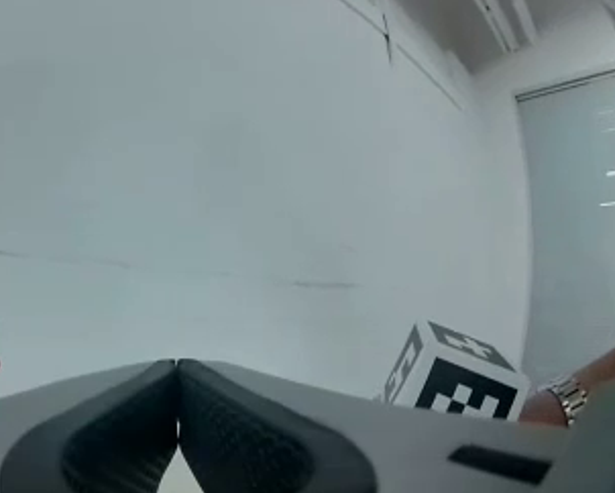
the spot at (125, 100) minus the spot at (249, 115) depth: -0.241 m
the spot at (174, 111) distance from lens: 0.588 m
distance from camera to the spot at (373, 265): 1.154 m
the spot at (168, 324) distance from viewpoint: 0.591 m
